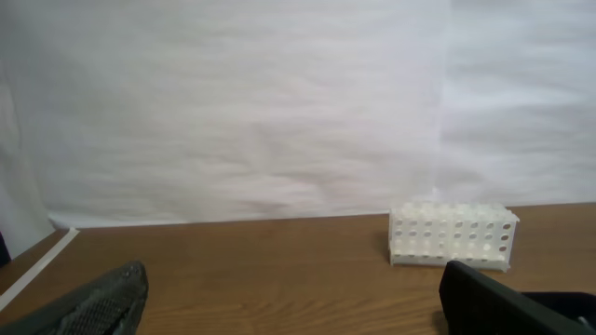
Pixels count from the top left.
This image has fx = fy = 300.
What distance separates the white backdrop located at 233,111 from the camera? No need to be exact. about 63cm
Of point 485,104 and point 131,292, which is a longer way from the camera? point 485,104
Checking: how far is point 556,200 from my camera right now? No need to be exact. about 67cm
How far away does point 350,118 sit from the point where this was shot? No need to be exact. about 62cm
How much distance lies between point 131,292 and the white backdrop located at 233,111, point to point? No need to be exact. about 56cm
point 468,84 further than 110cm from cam no
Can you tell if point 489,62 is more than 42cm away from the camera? yes
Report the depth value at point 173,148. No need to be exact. about 66cm
